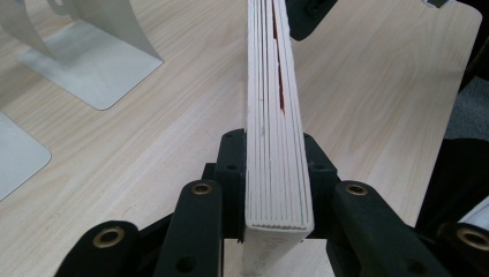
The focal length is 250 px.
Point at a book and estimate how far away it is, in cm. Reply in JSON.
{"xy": [279, 217], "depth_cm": 6.8}
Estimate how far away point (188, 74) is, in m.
0.264
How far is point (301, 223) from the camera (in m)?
0.067
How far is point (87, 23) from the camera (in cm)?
30.0
